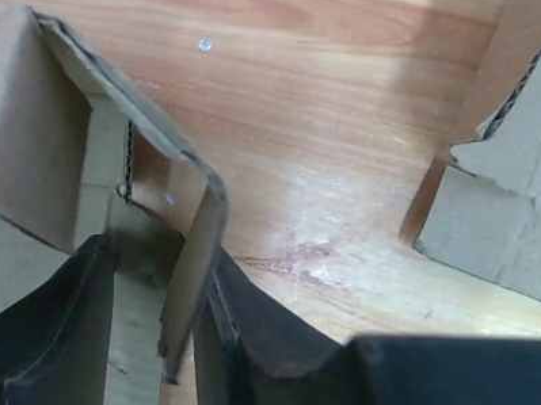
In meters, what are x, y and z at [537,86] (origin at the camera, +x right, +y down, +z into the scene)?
(0.063, -0.028, 0.154)

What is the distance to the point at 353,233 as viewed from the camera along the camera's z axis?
6.18 inches

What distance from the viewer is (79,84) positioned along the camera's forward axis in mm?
126

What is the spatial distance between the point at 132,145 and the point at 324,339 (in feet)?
0.265

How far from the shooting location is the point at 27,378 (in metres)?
0.060

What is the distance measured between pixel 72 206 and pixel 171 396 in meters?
0.059

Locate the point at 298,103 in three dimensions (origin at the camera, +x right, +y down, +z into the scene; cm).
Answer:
(0.6, -2.5, 15.1)

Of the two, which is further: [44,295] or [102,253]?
[102,253]

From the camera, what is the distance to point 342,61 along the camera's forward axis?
15.1 centimetres

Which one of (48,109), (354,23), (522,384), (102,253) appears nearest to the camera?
(522,384)

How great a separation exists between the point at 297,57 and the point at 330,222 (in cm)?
4.3

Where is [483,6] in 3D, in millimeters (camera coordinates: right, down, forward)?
(51, -49, 154)

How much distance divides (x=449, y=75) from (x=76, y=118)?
93 mm

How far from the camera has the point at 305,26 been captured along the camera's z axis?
0.149 meters

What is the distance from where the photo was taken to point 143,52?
0.144m

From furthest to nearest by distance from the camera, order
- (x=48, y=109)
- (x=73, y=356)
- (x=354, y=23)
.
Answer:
(x=354, y=23) → (x=48, y=109) → (x=73, y=356)

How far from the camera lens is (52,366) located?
0.228 feet

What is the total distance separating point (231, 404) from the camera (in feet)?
0.239

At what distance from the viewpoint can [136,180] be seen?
148 millimetres

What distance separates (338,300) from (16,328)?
94mm

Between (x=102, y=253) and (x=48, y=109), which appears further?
(x=102, y=253)

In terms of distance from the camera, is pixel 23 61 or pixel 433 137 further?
pixel 433 137

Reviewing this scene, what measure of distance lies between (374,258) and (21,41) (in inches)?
4.12
